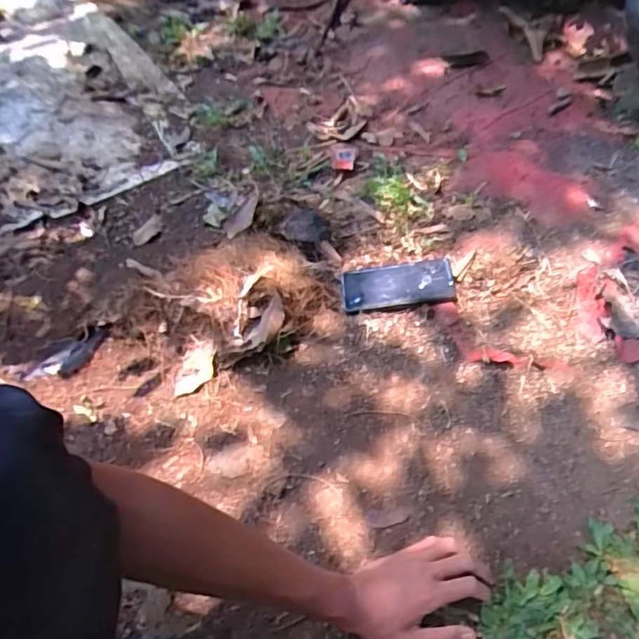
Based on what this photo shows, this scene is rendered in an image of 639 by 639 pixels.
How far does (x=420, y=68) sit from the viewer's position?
1.132 m

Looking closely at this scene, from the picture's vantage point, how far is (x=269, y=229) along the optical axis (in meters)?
0.847

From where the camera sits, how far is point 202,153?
3.538 feet

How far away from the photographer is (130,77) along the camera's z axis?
4.093 ft

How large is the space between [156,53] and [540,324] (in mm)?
1089

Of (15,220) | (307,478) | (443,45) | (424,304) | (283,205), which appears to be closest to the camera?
(307,478)

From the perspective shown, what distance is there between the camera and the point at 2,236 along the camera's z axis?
961 millimetres

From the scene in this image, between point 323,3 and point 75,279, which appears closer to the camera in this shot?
point 75,279

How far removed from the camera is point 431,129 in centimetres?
105.1

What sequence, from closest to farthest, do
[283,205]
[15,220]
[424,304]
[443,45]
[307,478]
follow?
1. [307,478]
2. [424,304]
3. [283,205]
4. [15,220]
5. [443,45]

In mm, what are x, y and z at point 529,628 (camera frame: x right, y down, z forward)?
(213, 312, 493)

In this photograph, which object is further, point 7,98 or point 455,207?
point 7,98

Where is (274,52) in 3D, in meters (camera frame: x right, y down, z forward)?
(-0.089, -0.610, 1.254)

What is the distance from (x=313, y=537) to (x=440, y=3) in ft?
4.043

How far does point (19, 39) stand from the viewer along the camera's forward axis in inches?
54.06

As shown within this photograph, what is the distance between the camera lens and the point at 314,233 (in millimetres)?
850

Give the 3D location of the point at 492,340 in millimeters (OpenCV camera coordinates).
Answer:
(256, 31, 734)

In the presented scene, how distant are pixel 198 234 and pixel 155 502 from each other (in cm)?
61.2

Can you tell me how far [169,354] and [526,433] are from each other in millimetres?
503

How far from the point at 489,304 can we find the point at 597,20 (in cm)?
88.3

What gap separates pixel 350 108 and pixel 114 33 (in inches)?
24.30

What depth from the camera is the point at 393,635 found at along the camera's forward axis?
48.7 centimetres
